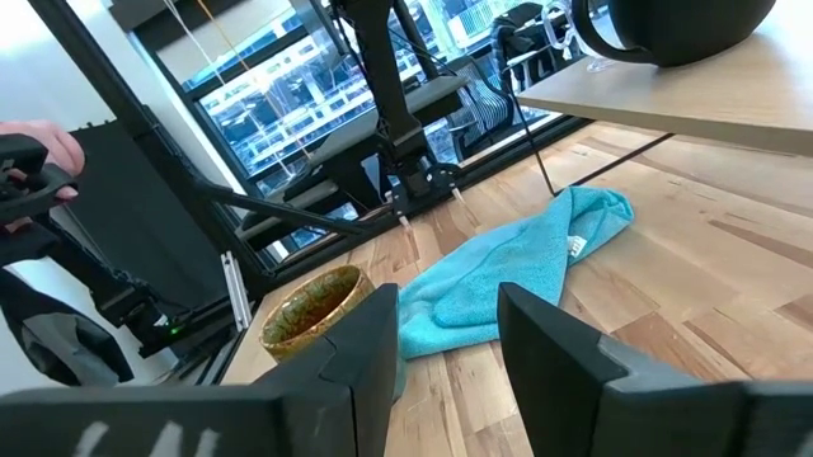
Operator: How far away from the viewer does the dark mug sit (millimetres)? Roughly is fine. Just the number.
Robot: 283
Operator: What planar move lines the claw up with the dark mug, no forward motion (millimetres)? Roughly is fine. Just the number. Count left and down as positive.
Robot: -170, -84
